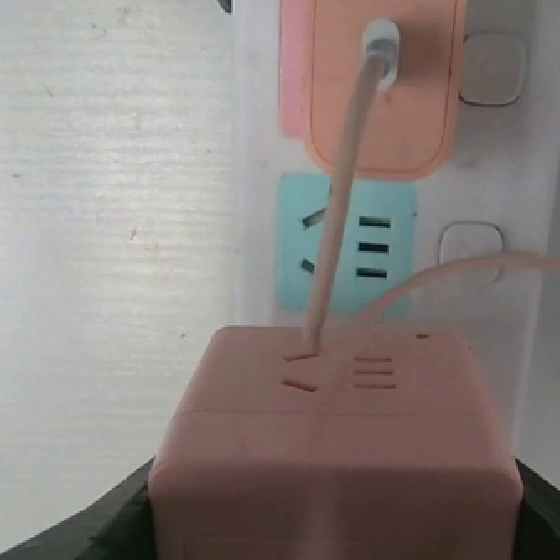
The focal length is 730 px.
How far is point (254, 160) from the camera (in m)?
0.158
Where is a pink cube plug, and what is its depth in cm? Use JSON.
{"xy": [334, 528], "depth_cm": 11.0}
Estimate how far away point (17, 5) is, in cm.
19.3
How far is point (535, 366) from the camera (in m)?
0.214
